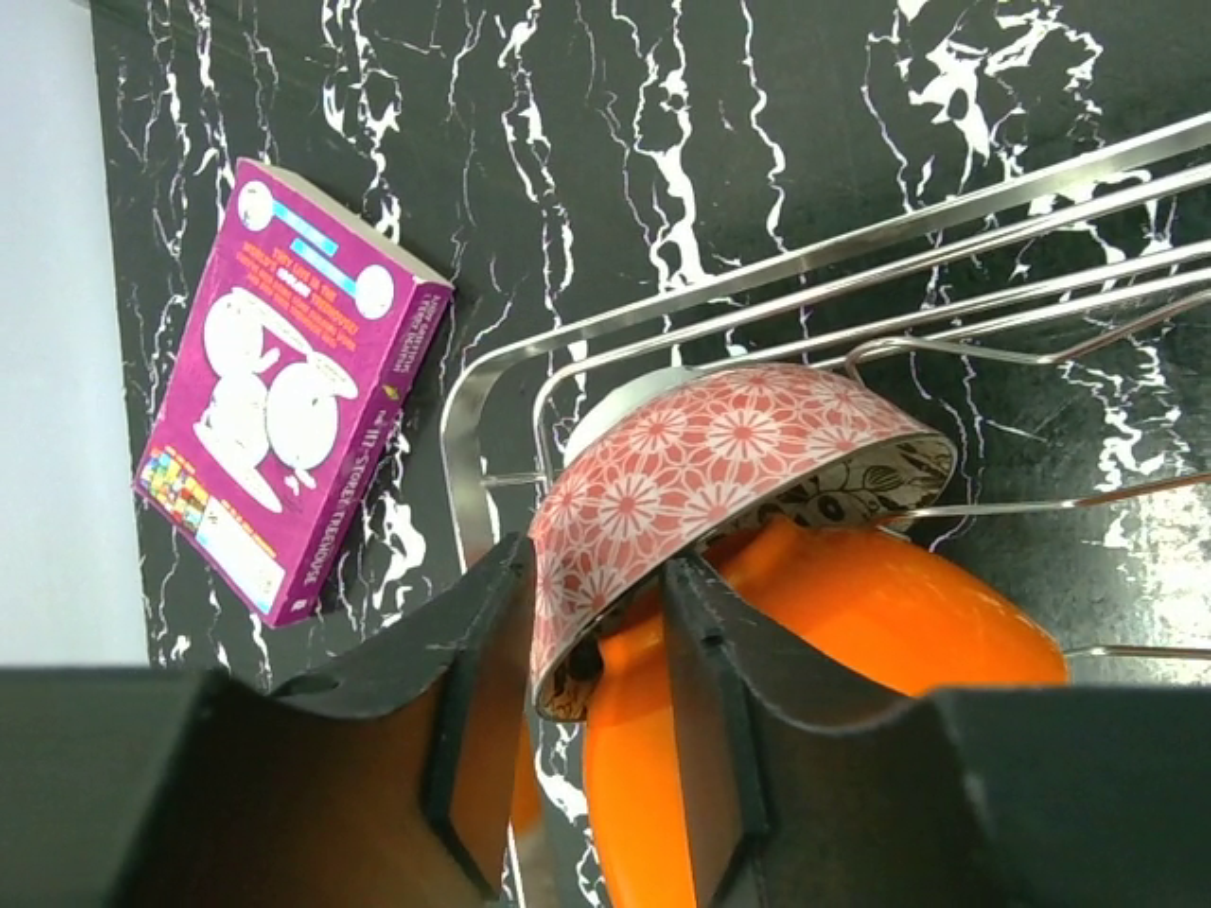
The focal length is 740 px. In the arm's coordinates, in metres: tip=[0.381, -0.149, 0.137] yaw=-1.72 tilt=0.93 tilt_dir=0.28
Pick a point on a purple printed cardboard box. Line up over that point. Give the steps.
Purple printed cardboard box: at (284, 388)
Spot straight below the gripper: (598, 556)
Error right in the picture ≈ -0.238 m
Error up in the picture ≈ 0.041 m
Picture right, in the arm's axes = (cos(yaw), sin(yaw)) = (cos(-1.72), sin(-1.72)) = (-0.149, -0.989)
Picture up, in the arm's axes = (-sin(yaw), cos(yaw)) = (0.989, -0.149)
Move = error right × picture right + error up × picture up = -0.238 × (-0.149, -0.989) + 0.041 × (0.989, -0.149) = (0.076, 0.229) m
New position = tip + move = (0.381, -0.149) + (0.076, 0.229) = (0.457, 0.080) m
Distance to move = √(0.076² + 0.229²) = 0.241 m
Lined up before the move (within 0.02 m)? 0.241 ≥ 0.02, so no
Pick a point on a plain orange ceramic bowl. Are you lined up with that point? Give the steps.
Plain orange ceramic bowl: at (852, 625)
Spot straight below the gripper: (598, 556)
Error right in the picture ≈ 0.044 m
Error up in the picture ≈ -0.016 m
Picture right, in the arm's axes = (cos(yaw), sin(yaw)) = (cos(-1.72), sin(-1.72)) = (-0.149, -0.989)
Picture up, in the arm's axes = (-sin(yaw), cos(yaw)) = (0.989, -0.149)
Move = error right × picture right + error up × picture up = 0.044 × (-0.149, -0.989) + (-0.016) × (0.989, -0.149) = (-0.022, -0.041) m
New position = tip + move = (0.381, -0.149) + (-0.022, -0.041) = (0.359, -0.190) m
Distance to move = √((-0.022)² + (-0.041)²) = 0.047 m
Lined up (within 0.02 m)? 0.047 ≥ 0.02, so no
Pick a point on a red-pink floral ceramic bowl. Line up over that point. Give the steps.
Red-pink floral ceramic bowl: at (729, 464)
Spot straight below the gripper: (598, 556)
Error right in the picture ≈ 0.023 m
Error up in the picture ≈ 0.020 m
Picture right, in the arm's axes = (cos(yaw), sin(yaw)) = (cos(-1.72), sin(-1.72)) = (-0.149, -0.989)
Picture up, in the arm's axes = (-sin(yaw), cos(yaw)) = (0.989, -0.149)
Move = error right × picture right + error up × picture up = 0.023 × (-0.149, -0.989) + 0.020 × (0.989, -0.149) = (0.016, -0.026) m
New position = tip + move = (0.381, -0.149) + (0.016, -0.026) = (0.397, -0.175) m
Distance to move = √(0.016² + (-0.026)²) = 0.031 m
Lined up before the move (within 0.02 m)? 0.031 ≥ 0.02, so no
